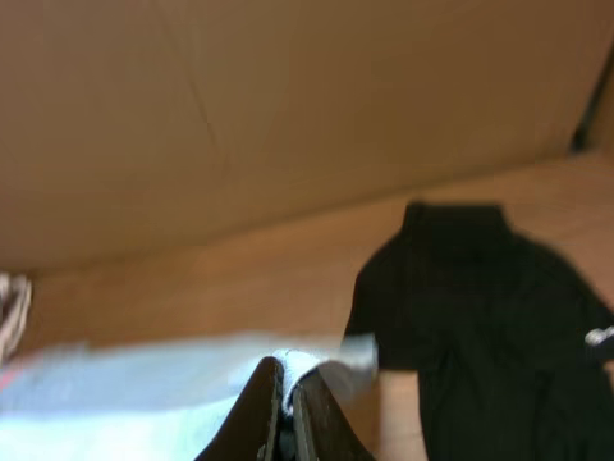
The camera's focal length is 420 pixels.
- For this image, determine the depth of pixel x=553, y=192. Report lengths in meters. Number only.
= 0.782
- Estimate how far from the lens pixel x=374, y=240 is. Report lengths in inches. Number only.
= 31.3
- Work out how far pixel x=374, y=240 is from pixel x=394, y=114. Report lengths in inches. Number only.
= 9.1
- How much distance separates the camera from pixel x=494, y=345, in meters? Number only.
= 0.611
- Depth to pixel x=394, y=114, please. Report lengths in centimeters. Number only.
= 70.5
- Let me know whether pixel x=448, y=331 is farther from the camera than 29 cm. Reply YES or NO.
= YES
